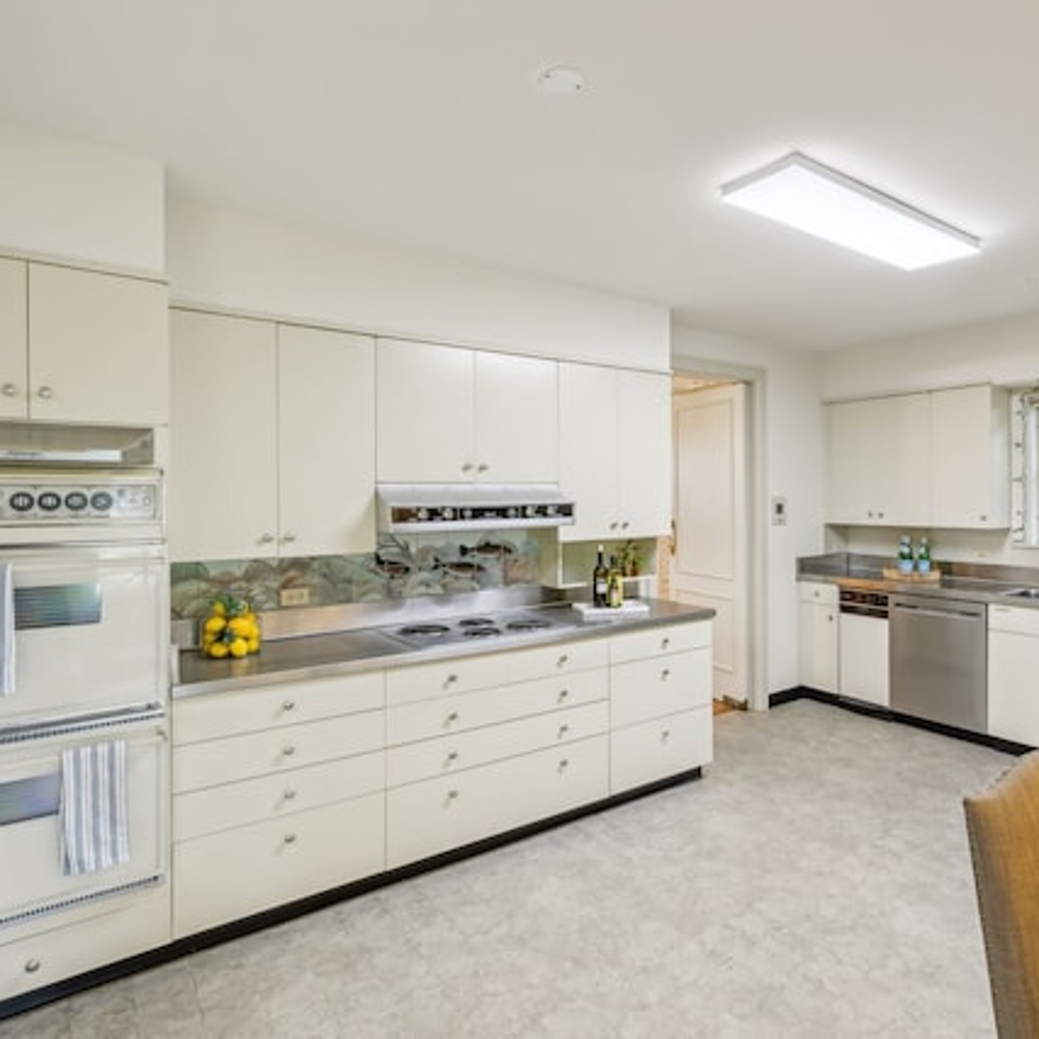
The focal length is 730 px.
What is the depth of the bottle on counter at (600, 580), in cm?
391.4
